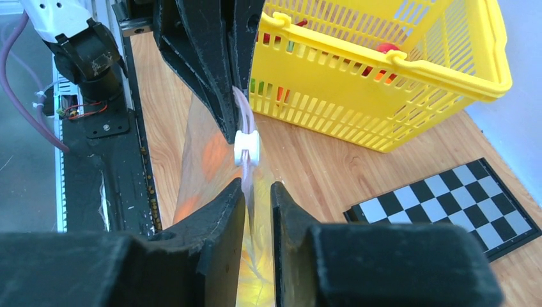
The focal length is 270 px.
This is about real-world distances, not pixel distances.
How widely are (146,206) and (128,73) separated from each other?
284mm

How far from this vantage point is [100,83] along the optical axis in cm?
45.8

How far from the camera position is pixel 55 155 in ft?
1.47

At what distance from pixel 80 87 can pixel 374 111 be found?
49.6 centimetres

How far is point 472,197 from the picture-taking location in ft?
1.61

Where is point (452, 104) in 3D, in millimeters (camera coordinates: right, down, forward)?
(253, -65, 374)

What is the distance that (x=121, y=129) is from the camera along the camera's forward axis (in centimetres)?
48.1

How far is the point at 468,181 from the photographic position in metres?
0.51

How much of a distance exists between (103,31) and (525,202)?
2.717ft

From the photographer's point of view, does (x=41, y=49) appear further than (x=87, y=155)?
Yes

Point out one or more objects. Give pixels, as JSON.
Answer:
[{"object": "white slider", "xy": [247, 146]}]

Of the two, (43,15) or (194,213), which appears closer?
(194,213)

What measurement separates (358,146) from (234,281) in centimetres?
48.2

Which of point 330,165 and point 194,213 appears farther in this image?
point 330,165

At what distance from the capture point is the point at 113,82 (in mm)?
484

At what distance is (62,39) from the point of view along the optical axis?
14.54 inches

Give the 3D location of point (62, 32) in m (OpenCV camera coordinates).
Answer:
(-0.278, -0.161, 0.367)

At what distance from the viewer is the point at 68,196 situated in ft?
1.37
